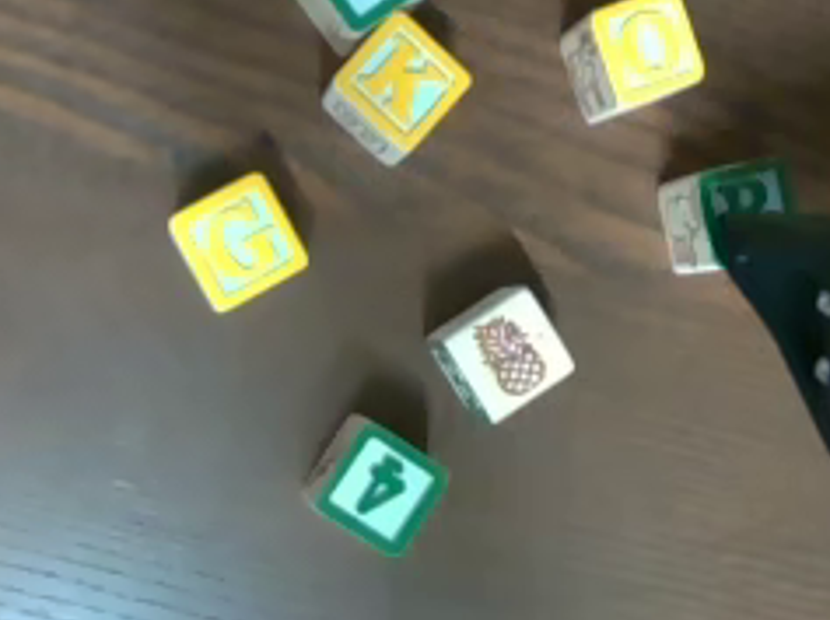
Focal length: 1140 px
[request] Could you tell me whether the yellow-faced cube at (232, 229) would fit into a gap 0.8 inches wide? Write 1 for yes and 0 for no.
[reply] 0
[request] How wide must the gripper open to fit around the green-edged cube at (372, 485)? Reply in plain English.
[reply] That'd be about 1.4 inches.
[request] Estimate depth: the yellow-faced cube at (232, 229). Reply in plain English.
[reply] It's 12.5 inches away.
